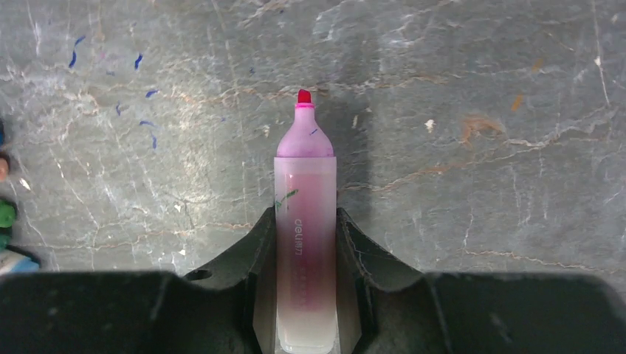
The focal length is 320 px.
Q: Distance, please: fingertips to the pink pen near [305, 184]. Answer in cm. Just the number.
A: 2.9
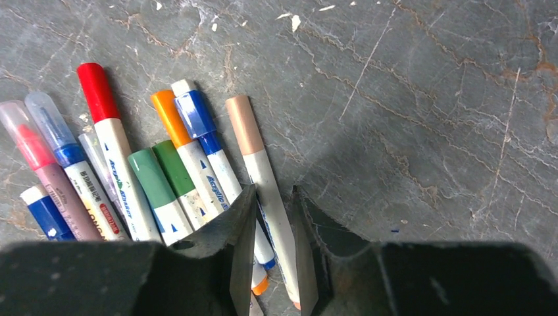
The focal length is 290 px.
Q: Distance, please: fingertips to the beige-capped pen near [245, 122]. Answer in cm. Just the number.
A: 3.9
